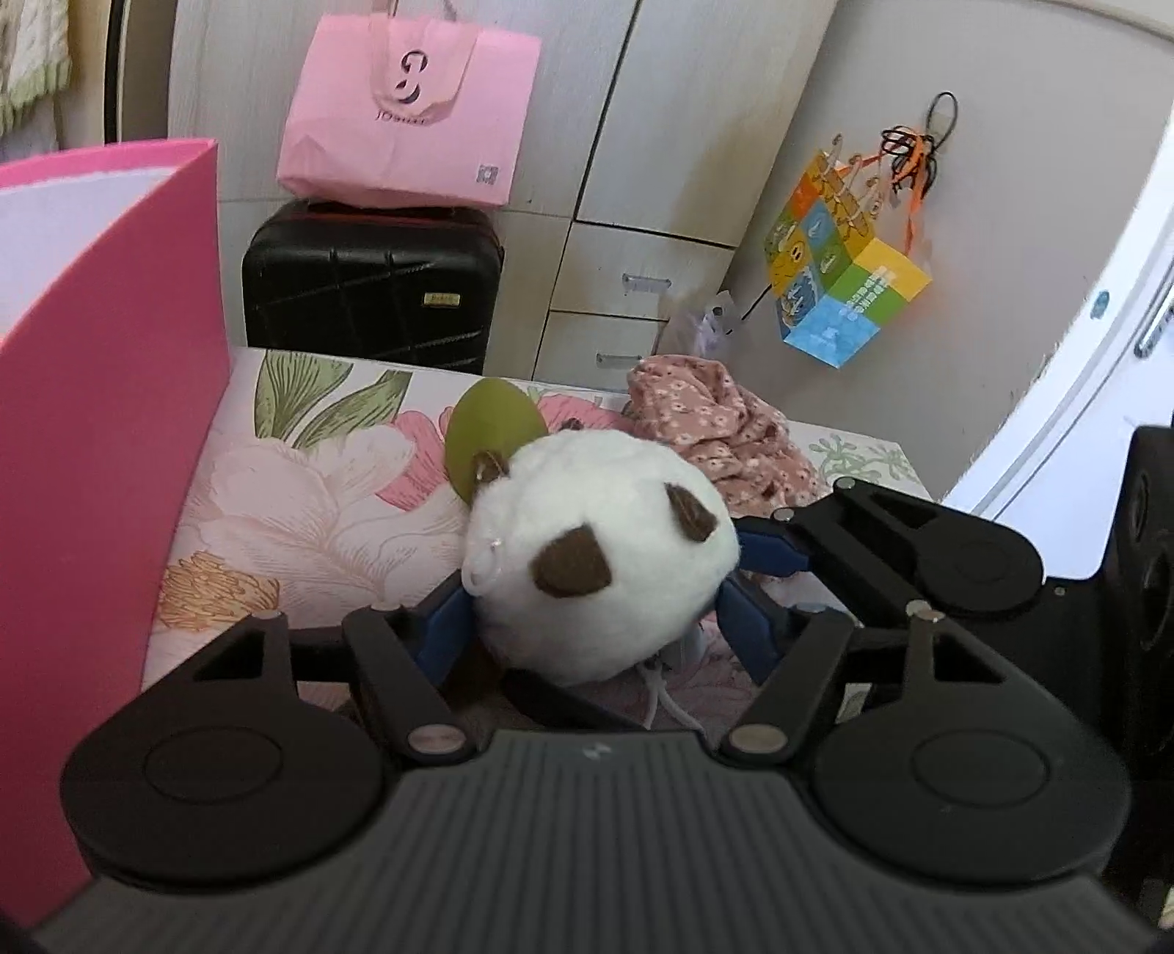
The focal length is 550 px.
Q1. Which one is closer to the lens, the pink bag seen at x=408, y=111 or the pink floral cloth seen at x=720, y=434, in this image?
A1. The pink floral cloth

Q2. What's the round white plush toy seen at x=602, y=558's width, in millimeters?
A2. ~70 millimeters

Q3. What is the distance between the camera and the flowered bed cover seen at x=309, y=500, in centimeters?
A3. ~18.3 centimeters

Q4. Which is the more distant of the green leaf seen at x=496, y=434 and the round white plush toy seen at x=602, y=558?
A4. The green leaf

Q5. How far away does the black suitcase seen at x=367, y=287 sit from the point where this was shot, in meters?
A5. ~0.629 meters

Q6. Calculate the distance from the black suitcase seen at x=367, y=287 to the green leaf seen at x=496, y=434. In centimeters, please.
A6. ~55.5 centimeters

